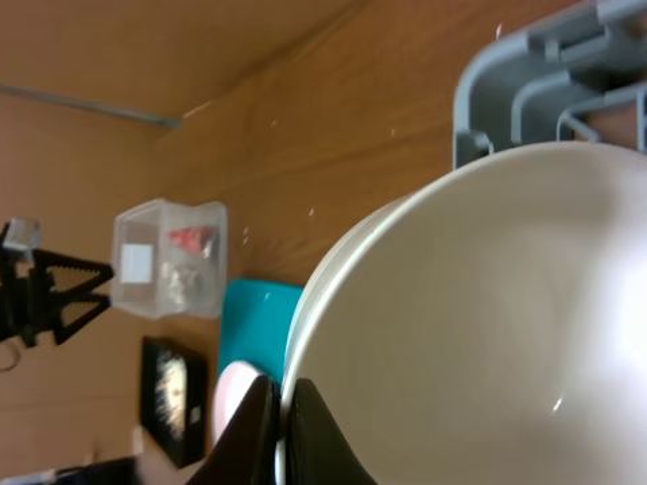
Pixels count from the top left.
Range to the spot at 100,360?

Maybe 98.5 cm.

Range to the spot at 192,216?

Maybe 67.7 cm.

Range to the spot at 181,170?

Maybe 87.1 cm.

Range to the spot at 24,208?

Maybe 85.4 cm.

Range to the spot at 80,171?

Maybe 91.6 cm.

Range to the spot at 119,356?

Maybe 100.9 cm.

